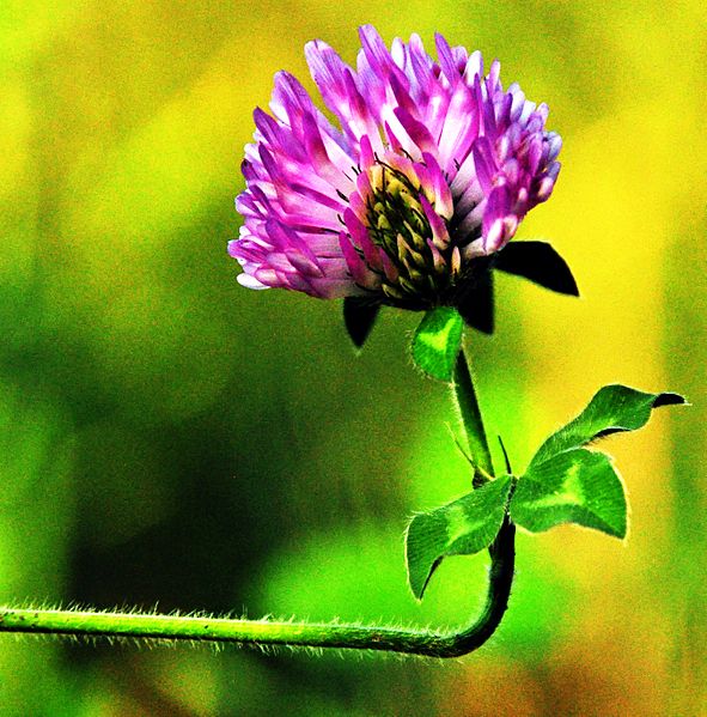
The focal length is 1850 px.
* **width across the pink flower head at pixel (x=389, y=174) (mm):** 29
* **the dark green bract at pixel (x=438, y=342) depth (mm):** 146
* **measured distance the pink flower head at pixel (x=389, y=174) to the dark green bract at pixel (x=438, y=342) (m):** 0.017
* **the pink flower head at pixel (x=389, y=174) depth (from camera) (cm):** 15.4
